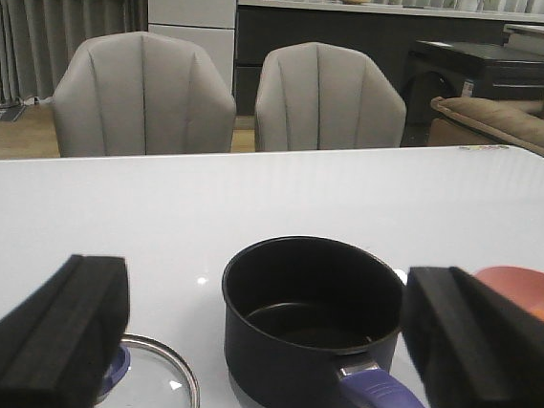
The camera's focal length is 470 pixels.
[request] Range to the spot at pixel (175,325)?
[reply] Around 49.6 centimeters.
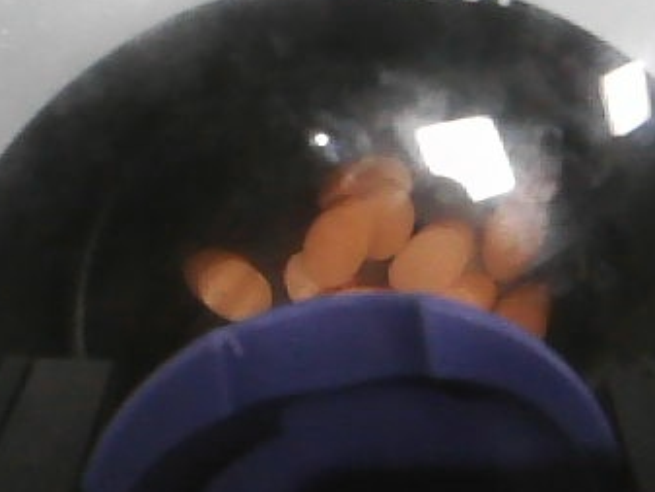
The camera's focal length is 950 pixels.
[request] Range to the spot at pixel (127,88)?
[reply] Around 24.1 centimeters.
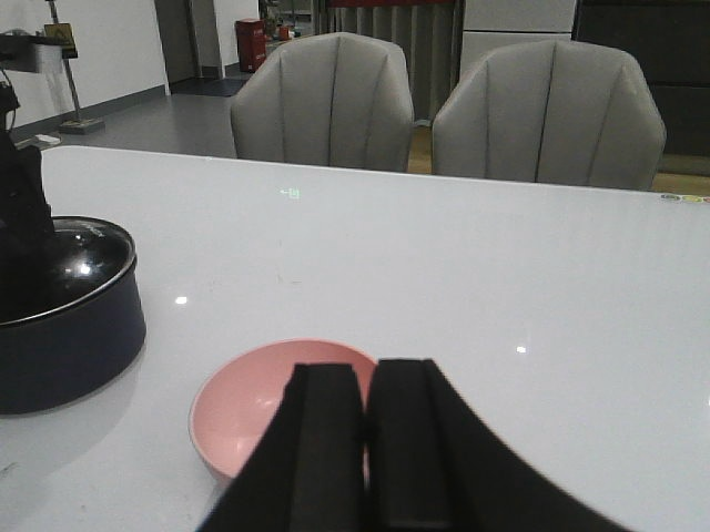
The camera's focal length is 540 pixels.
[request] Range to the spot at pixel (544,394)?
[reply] Around 45.2 centimeters.
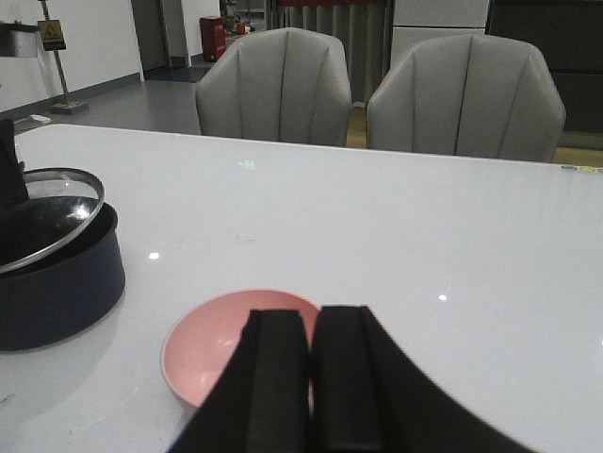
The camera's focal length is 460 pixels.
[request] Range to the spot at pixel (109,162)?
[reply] Around 88.4 centimeters.
